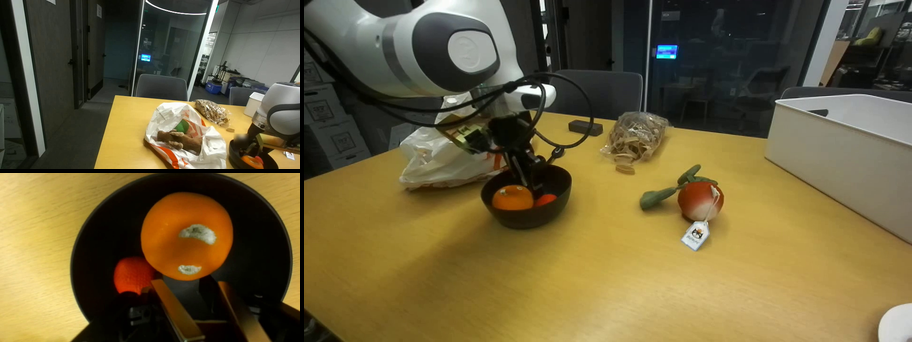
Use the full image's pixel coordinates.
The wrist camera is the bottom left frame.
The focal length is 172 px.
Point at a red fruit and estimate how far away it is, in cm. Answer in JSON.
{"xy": [131, 275], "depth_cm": 16.5}
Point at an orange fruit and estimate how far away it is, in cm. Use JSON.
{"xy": [169, 243], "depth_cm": 12.4}
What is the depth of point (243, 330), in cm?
7.7
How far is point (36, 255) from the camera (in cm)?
20.9
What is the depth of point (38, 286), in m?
0.23
